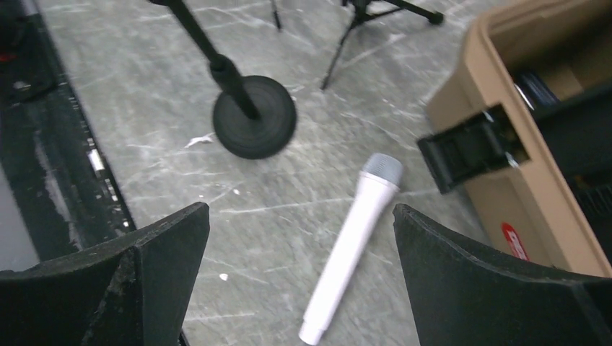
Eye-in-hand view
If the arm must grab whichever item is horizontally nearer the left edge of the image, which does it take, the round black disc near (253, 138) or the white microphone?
the round black disc
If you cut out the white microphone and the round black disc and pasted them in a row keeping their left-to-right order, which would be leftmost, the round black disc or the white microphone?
the round black disc
